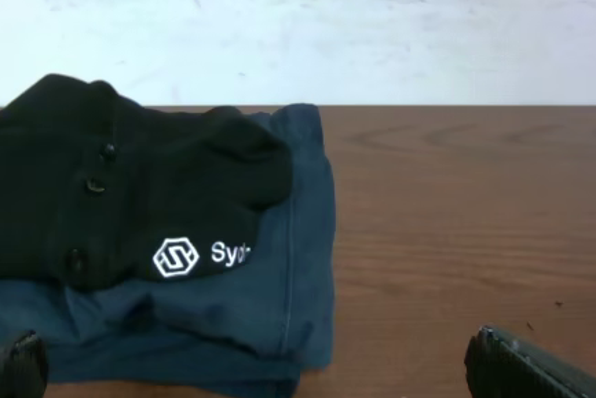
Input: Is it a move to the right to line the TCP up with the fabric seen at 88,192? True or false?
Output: False.
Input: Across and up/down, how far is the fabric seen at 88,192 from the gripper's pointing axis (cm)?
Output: 9.6 centimeters to the left, 3.8 centimeters down.
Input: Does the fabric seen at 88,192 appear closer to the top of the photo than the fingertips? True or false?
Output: True.
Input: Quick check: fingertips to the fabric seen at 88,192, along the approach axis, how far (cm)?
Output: Roughly 15.7 centimeters.
